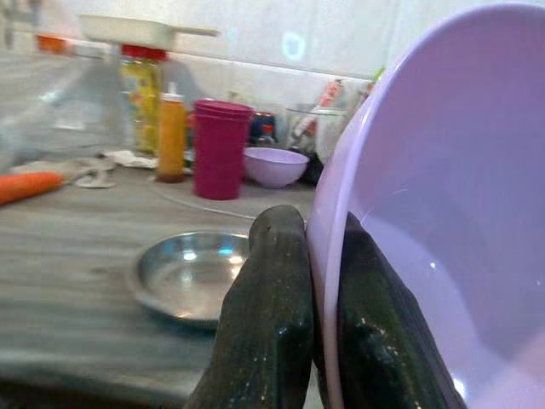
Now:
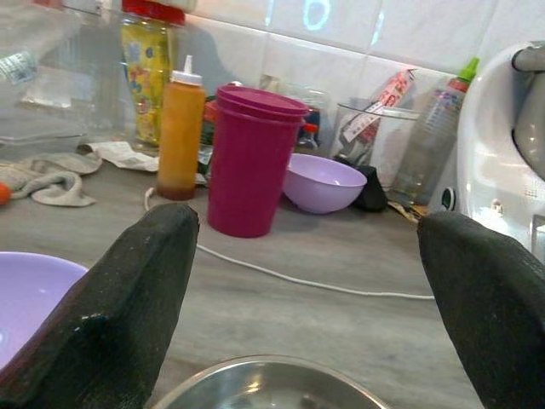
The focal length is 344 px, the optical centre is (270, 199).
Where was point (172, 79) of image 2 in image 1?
[161, 99]
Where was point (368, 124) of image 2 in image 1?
[310, 122]
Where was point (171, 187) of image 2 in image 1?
[167, 173]
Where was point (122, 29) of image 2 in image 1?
[120, 67]
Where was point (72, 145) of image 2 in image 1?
[93, 152]
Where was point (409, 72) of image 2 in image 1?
[337, 81]
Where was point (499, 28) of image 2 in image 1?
[398, 44]
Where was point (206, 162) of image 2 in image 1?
[191, 159]
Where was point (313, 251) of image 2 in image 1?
[267, 206]
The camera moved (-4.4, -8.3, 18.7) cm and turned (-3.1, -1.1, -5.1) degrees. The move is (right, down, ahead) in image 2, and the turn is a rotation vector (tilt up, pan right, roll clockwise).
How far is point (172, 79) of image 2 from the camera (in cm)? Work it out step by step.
In image 1: (161, 99)
Lens distortion: small
Corrected for the turn = (161, 99) rotated by (3.1, 1.1, 5.1) degrees = (177, 70)
Parallax in y = 70 − 79 = -9 px, too small to triangulate
Depth ≈ 42.1 cm
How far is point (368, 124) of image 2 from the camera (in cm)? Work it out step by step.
In image 1: (310, 122)
Lens distortion: small
Corrected for the turn = (310, 122) rotated by (3.1, 1.1, 5.1) degrees = (325, 106)
Parallax in x = 325 − 368 = -43 px
Pixels from centre = 325 − 270 = 55 px
Depth = (focal length × move right − pixels from centre × move ahead) ÷ parallax = (344 × (-4.4) − 55 × 18.7) ÷ (-43) = (-1513.6 − 1028.5) ÷ (-43) = -2542.1 ÷ (-43) = 59.1 cm
